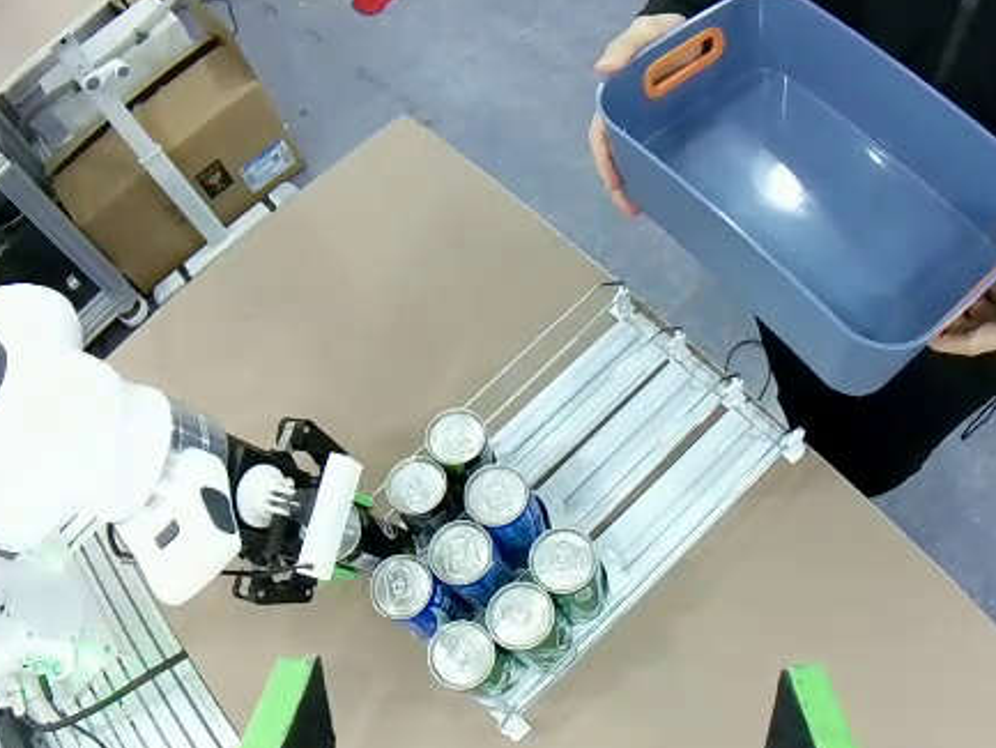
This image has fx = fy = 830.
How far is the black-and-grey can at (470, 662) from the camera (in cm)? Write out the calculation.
Real size ~ 5.0 cm
Edges: (446, 687), (493, 640)
Apparent size = sqrt((493 - 446)**2 + (687 - 640)**2) = 66 px
Distance = focal length * real size / apparent size = 830 * 5.0 / 66 = 62.9 cm
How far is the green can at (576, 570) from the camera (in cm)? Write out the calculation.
Real size ~ 4.5 cm
Edges: (548, 592), (596, 556)
Apparent size = sqrt((596 - 548)**2 + (592 - 556)**2) = 60 px
Distance = focal length * real size / apparent size = 830 * 4.5 / 60 = 62.2 cm
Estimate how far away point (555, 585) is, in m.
0.610
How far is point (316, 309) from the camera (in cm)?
91.3
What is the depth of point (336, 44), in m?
2.369
